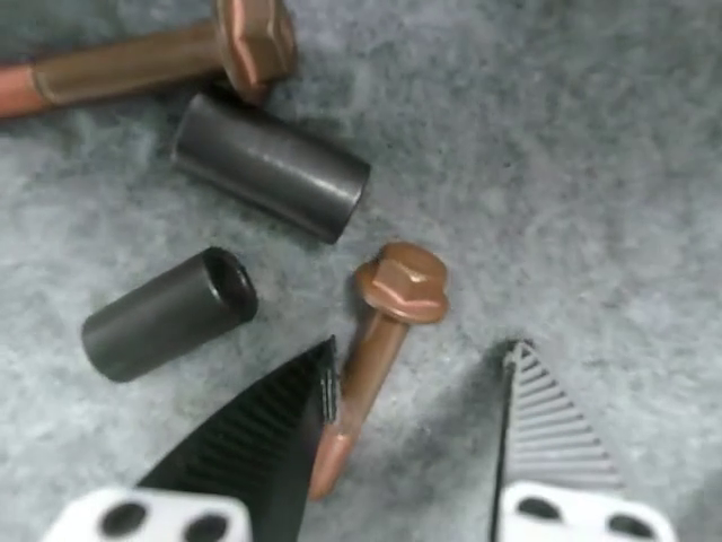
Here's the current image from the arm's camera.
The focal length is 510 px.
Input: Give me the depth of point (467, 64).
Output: About 9.6 cm.
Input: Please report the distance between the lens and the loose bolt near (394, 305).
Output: About 10.0 cm.
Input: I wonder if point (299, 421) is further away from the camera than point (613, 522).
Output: Yes.
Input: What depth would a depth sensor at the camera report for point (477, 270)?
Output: About 11.2 cm.
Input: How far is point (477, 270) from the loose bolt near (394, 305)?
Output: About 2.4 cm.
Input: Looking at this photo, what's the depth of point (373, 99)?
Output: About 9.9 cm.
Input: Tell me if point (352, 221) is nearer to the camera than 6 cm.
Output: No.
